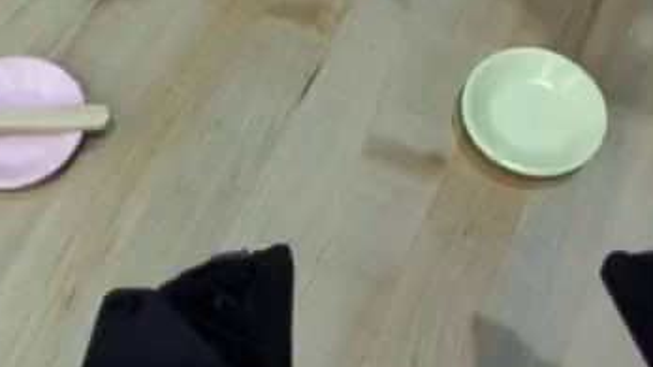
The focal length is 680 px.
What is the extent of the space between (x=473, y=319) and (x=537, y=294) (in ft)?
0.120

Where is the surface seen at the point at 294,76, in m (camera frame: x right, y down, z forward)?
(-0.019, -0.061, 0.398)

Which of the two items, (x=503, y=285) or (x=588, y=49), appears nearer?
(x=503, y=285)

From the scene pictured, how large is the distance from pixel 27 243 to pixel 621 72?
1.137ft

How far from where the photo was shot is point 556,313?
1.153 feet

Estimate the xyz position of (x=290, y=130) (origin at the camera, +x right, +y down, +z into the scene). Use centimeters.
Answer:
(-2.0, -2.9, 38.3)

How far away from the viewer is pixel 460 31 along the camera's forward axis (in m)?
0.417

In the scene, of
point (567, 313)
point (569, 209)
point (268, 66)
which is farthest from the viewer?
point (268, 66)

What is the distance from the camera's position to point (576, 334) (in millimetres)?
348

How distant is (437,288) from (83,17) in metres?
0.257

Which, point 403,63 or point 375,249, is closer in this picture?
point 375,249

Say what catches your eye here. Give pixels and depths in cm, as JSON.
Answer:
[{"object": "pink plate", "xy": [10, 157], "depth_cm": 36.2}, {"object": "wooden spoon", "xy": [2, 121], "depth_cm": 36.0}]

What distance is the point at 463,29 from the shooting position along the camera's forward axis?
1.370 ft

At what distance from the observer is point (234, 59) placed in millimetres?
399

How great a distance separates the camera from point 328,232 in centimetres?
36.1

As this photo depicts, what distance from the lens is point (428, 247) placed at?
0.361 meters

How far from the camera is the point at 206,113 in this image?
38.4 centimetres

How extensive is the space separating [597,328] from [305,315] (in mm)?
148
